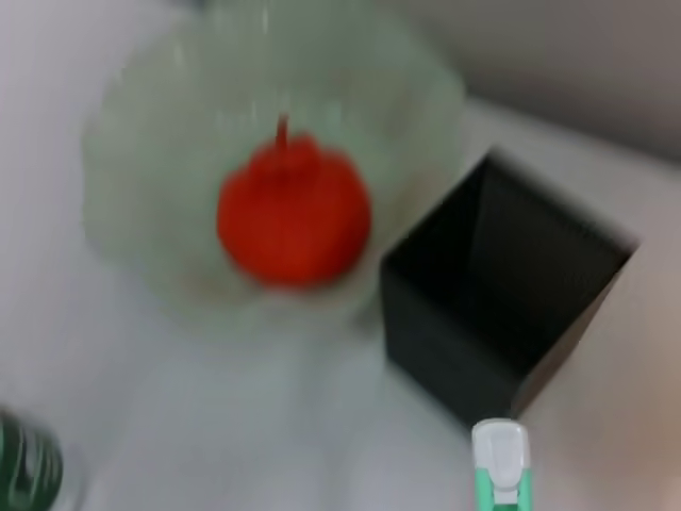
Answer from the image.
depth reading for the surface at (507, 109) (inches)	16.9
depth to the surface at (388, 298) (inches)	10.9
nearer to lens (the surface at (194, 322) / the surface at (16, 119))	surface at (194, 322)
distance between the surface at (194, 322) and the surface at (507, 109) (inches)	9.6
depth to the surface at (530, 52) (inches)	15.4
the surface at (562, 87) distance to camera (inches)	15.8
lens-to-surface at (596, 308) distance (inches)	11.3
